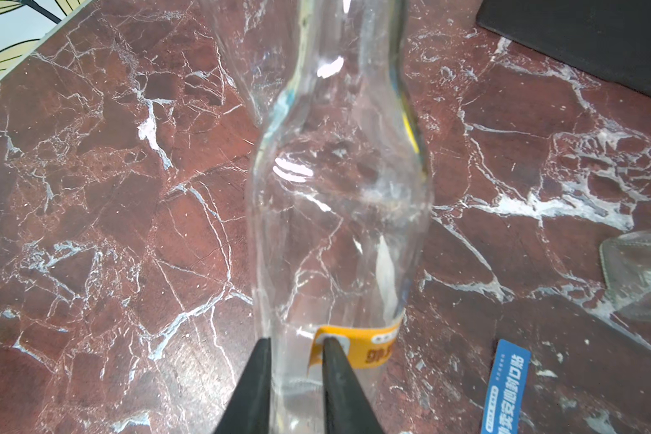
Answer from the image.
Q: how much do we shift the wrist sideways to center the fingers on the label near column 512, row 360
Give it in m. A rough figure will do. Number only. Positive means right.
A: +0.15
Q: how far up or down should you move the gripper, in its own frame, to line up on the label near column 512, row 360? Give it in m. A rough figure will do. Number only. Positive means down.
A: +0.10
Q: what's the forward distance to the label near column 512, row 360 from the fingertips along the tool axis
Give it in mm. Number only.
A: 66
